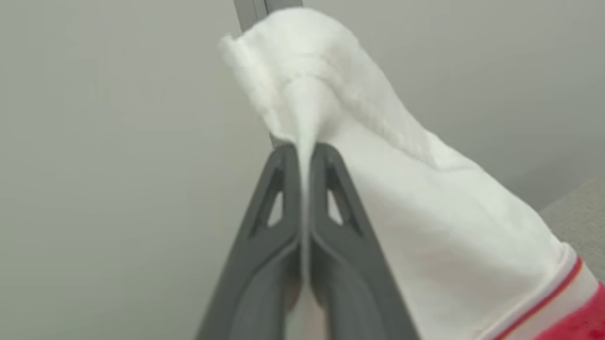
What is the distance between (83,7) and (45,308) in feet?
0.822

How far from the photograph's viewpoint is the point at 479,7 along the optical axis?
19.34 inches

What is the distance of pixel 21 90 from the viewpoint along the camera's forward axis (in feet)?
1.138

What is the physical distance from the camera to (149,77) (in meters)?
0.381

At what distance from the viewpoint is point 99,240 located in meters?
0.419

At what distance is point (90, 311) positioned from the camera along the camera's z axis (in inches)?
17.68

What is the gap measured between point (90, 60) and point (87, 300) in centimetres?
21.0

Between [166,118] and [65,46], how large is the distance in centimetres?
9.1

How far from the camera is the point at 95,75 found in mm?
362

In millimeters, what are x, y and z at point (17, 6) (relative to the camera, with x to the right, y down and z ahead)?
(-186, -106, 322)

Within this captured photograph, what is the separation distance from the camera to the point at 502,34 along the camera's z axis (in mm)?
517

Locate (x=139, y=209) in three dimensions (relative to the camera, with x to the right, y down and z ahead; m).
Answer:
(-0.135, 0.032, 0.422)

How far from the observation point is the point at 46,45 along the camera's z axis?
1.117 ft

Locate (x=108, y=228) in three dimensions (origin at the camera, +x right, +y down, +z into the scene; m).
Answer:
(-0.158, 0.048, 0.418)

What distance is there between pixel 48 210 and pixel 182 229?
110mm

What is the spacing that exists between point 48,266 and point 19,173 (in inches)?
3.37

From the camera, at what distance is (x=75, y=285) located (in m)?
0.430

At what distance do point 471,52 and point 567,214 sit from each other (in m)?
0.193
